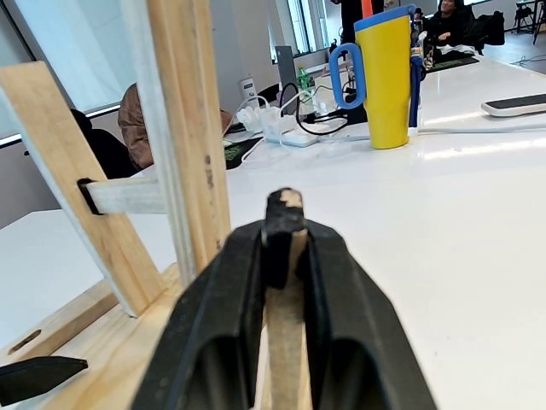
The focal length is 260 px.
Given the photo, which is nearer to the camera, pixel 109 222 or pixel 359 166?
pixel 109 222

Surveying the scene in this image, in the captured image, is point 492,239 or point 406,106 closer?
point 492,239

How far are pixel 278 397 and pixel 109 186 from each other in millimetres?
179

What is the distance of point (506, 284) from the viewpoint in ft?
0.615

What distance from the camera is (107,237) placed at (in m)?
0.220

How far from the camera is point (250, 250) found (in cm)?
7.4

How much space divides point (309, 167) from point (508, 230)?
0.324 meters

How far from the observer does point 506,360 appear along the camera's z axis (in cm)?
14.7

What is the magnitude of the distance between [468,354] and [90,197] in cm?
28.6

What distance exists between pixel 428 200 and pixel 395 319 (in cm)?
29.0

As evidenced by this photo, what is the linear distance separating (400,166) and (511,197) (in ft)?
0.501

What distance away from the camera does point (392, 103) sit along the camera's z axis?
1.424 feet

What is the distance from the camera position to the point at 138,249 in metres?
0.245

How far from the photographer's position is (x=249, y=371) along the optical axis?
0.062 m

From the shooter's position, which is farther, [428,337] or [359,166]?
[359,166]

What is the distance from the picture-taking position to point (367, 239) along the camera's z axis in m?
0.274

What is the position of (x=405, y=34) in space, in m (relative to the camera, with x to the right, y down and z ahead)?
(0.194, -0.275, 0.388)

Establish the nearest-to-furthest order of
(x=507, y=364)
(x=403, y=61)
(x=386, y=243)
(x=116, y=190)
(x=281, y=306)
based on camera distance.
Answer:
(x=281, y=306), (x=507, y=364), (x=116, y=190), (x=386, y=243), (x=403, y=61)

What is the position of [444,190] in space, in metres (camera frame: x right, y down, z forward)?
(0.203, -0.032, 0.313)

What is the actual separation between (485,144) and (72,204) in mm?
511

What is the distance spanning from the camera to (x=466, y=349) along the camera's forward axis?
0.159 m

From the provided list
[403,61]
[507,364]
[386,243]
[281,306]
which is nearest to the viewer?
[281,306]

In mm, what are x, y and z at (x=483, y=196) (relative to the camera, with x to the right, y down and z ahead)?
(226, -24, 282)
